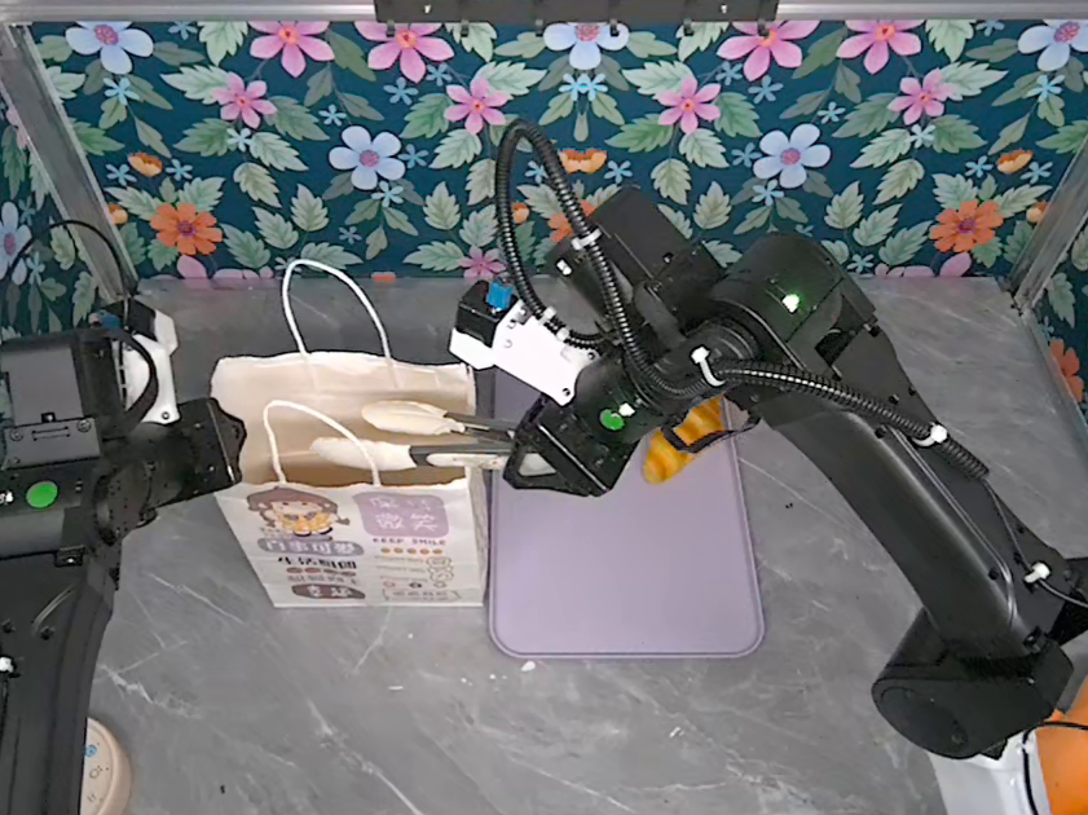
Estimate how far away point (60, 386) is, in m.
0.546
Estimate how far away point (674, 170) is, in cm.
113.5
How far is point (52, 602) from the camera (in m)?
0.465
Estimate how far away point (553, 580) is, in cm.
96.2
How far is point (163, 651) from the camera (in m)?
0.931
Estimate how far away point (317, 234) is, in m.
1.212
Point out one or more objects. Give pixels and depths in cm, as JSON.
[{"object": "black hook rack", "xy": [392, 5], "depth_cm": 93.2}]
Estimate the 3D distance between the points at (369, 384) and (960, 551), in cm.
51.1
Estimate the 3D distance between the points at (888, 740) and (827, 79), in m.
0.682
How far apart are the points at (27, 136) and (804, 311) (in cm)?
94.1
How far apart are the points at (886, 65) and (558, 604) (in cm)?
67.4
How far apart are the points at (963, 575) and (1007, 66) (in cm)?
76.6
